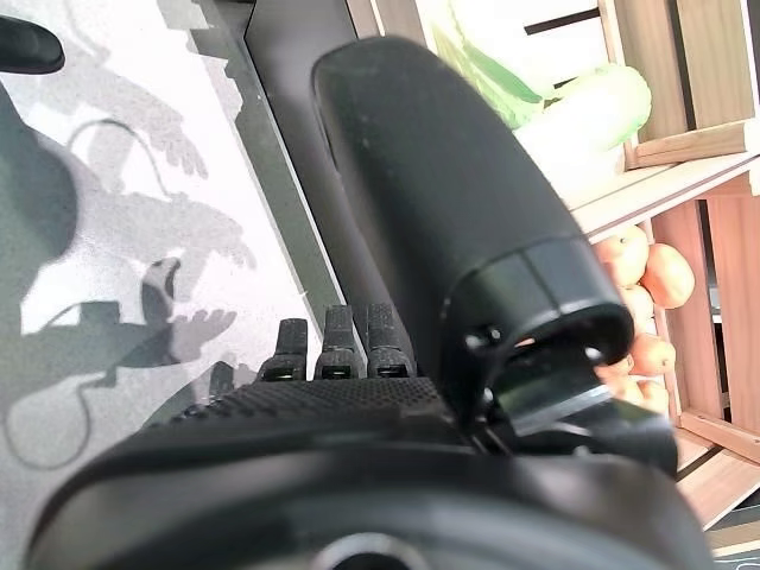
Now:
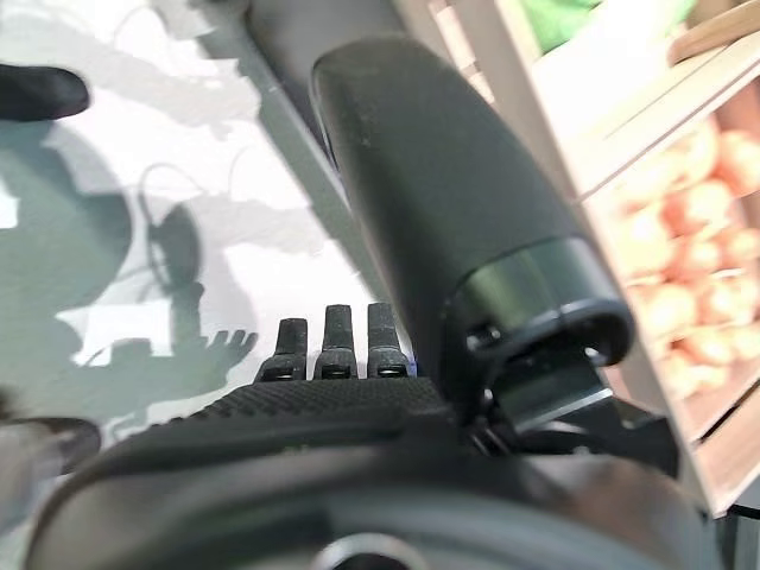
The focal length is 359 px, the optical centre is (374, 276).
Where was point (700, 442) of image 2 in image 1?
hidden
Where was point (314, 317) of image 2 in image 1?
[242, 329]
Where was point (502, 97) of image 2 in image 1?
hidden
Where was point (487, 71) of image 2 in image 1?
hidden
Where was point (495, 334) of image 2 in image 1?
on the gripper
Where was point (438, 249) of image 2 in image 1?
on the gripper
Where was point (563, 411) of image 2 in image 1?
on the gripper
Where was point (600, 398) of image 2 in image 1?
on the gripper
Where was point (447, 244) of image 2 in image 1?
on the gripper
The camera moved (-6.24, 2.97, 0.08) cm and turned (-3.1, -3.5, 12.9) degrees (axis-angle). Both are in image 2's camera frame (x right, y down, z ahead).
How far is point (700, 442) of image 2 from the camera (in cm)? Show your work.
Match in image 1: hidden, so can't triangulate
Estimated depth ≈ 47.3 cm
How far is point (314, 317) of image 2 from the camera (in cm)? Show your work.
Match in image 1: (242, 329)
Lens distortion: small
With the camera's turn undone = (242, 329) rotated by (3.1, 3.5, -12.9) degrees = (280, 333)
Disparity in x = 280 − 314 = -34 px
Pixels from centre = 280 − 374 = -94 px
Depth = (focal length × move right − pixels from centre × move ahead) / disparity = (359 × (-6.24) − (-94) × 0.08) / (-34) = (-2240.16 − (-7.52)) / (-34) = -2232.64 / (-34) = 65.7 cm
